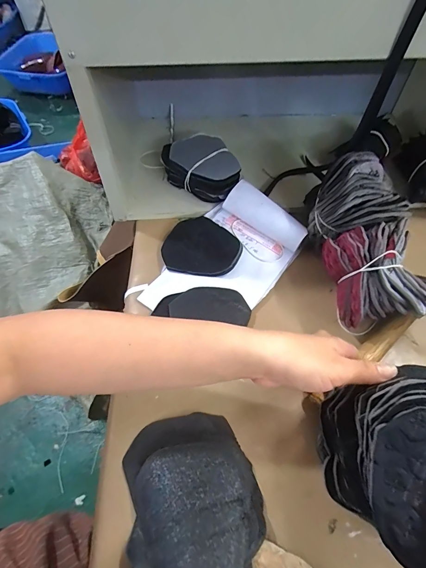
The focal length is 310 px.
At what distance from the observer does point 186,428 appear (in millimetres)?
312

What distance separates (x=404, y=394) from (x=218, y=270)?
0.823 feet

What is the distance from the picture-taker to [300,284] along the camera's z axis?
420mm

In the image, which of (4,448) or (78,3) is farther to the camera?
(4,448)

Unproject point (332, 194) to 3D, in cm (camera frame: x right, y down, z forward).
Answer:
(14.7, -11.0, 37.7)

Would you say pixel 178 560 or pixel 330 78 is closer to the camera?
pixel 178 560

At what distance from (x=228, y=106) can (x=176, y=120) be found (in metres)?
0.111

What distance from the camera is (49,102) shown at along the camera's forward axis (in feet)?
5.986

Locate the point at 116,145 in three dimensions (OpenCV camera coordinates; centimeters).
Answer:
(-18.1, -26.0, 57.8)

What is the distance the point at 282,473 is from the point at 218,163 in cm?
41.0

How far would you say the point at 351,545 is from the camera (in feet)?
0.887

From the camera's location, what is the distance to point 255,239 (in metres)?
0.446

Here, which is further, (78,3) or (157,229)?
(157,229)

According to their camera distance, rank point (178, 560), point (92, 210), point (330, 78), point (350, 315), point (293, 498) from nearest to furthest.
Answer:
point (178, 560)
point (293, 498)
point (350, 315)
point (330, 78)
point (92, 210)

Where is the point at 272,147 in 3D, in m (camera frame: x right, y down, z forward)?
(0.110, -0.255, 0.575)

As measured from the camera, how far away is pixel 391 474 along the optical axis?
0.212 meters

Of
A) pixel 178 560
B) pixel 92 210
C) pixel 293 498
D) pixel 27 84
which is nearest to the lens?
pixel 178 560

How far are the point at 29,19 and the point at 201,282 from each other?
94.43 inches

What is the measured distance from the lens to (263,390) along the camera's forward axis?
0.342m

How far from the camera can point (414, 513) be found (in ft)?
0.681

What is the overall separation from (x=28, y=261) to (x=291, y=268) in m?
0.641

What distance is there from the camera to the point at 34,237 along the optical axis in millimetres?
757

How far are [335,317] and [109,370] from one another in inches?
10.66
